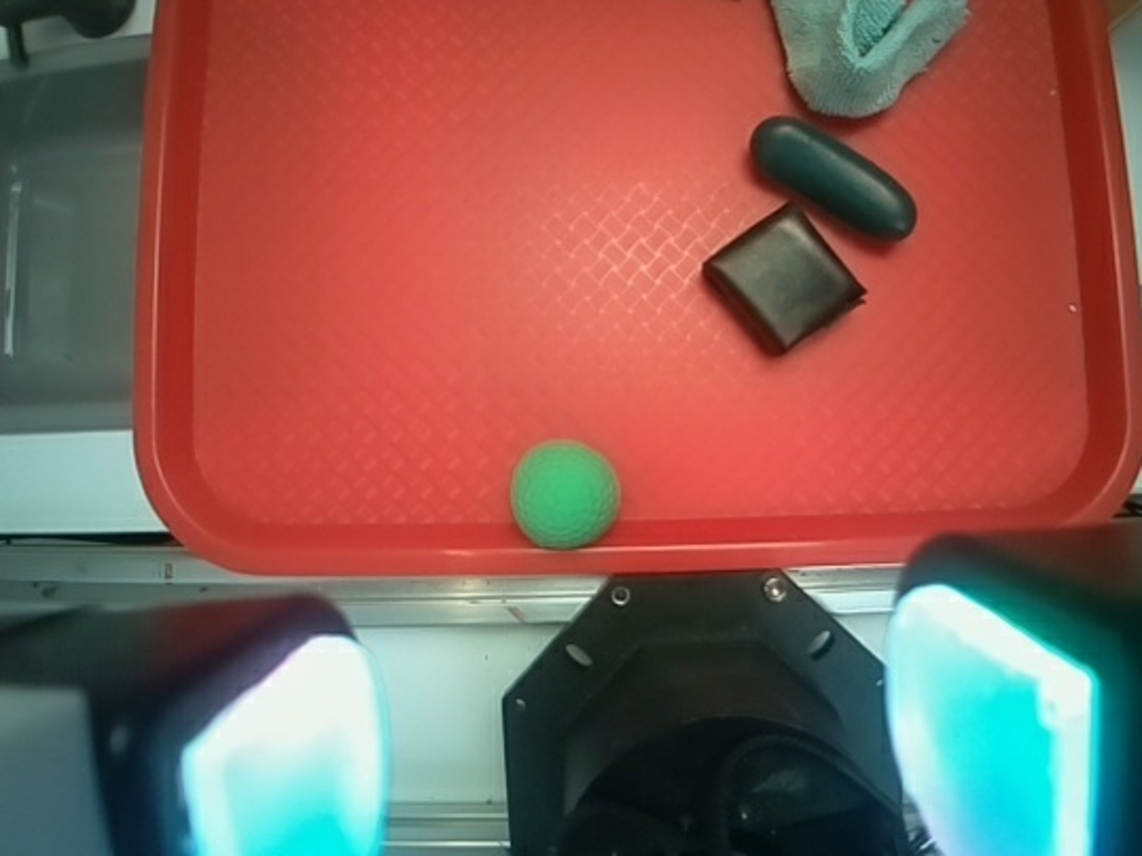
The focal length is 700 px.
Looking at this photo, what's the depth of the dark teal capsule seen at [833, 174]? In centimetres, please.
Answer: 27.1
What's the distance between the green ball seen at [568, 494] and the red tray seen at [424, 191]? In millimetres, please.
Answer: 142
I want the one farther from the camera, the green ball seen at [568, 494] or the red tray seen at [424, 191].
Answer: red tray
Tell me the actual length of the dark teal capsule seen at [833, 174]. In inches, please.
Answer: 2.8
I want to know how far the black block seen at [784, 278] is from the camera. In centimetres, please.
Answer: 26.8
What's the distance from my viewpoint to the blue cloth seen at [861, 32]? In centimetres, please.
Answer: 25.3
